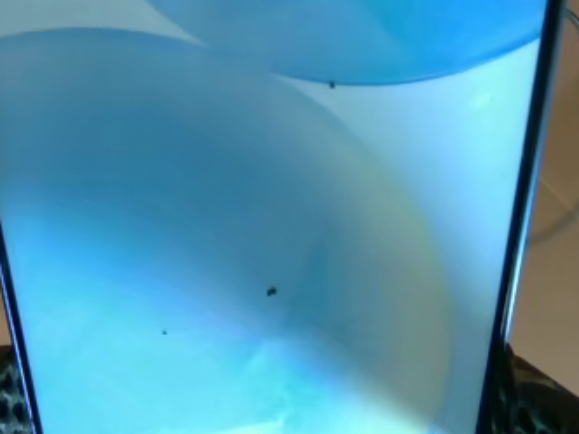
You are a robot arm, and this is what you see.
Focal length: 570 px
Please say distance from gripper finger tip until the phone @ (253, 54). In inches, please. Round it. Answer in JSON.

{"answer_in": 2}

